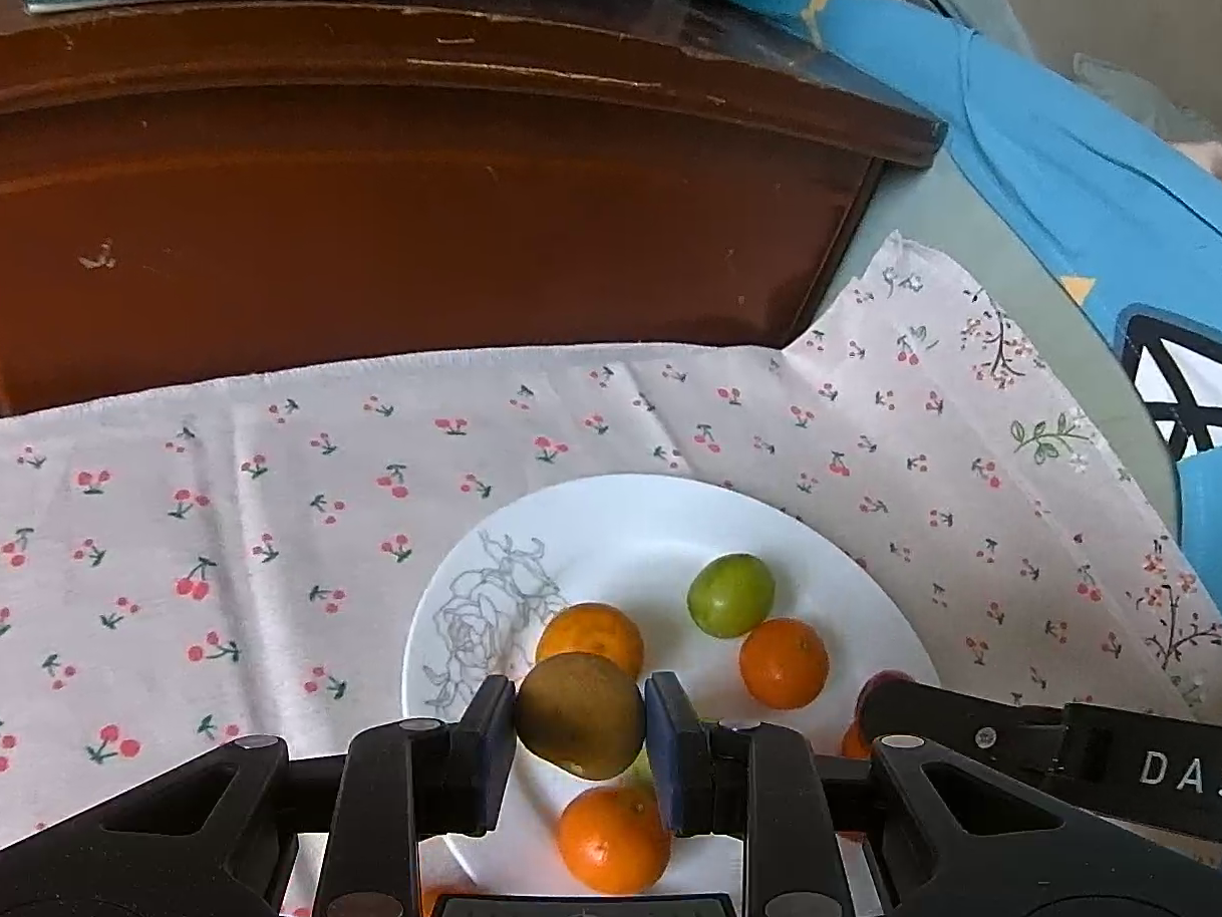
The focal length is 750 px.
Coming at the tangerine at pixel (783, 653) from the same side as the kiwi: is that the right or left in the camera image?

Left.

From the viewpoint of someone looking back toward the camera, is the tangerine at pixel (783, 653) left of the kiwi?

Yes.

Cutting a taut straight cable from the camera to each object, which object, the kiwi or the tangerine at pixel (783, 653), gets the longer cable?

The tangerine.

If the arm drove the camera straight at either of the tangerine at pixel (783, 653) or the kiwi at the same speed, which would leave more time to stop before impact?

The tangerine.

